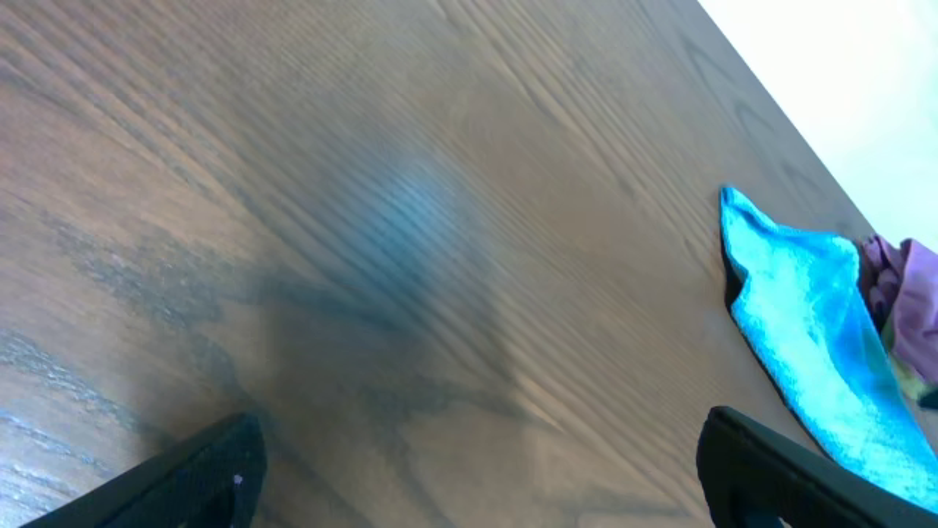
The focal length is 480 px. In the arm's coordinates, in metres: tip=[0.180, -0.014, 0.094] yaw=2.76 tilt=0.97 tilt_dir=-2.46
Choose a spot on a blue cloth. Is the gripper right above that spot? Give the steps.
Blue cloth: pixel (799, 313)
Where the gripper would land: (302, 433)
Gap right in the image ~ 0.416 m
Gap up in the image ~ 0.107 m
Image right, in the arm's axes = (cos(yaw), sin(yaw)) = (cos(2.76), sin(2.76)) = (-0.928, 0.372)
Image up, in the arm's axes = (-sin(yaw), cos(yaw)) = (-0.372, -0.928)
Move = gap right * image right + gap up * image up = 0.416 * (-0.928, 0.372) + 0.107 * (-0.372, -0.928) = (-0.426, 0.055) m
New position = tip + move = (0.180, -0.014) + (-0.426, 0.055) = (-0.246, 0.041) m
Distance to move = sqrt((-0.426)**2 + 0.055**2) = 0.430 m
Lined up (within 0.02 m)? 0.430 >= 0.02, so no
